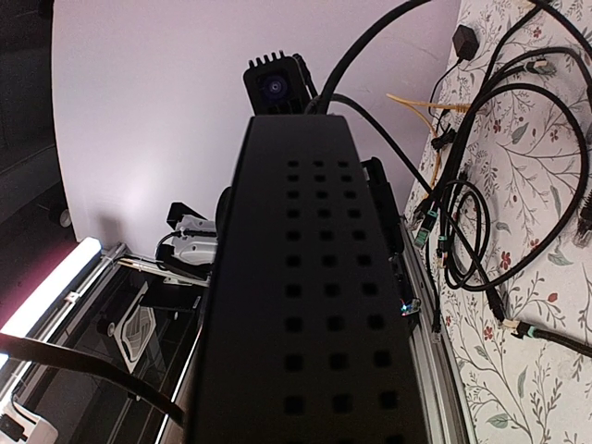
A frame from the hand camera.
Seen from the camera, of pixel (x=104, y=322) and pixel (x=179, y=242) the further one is pixel (x=104, y=322).
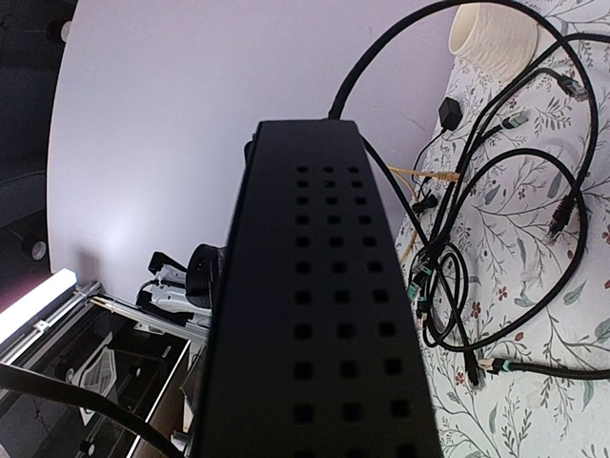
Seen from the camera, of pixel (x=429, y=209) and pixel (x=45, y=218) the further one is pixel (x=45, y=218).
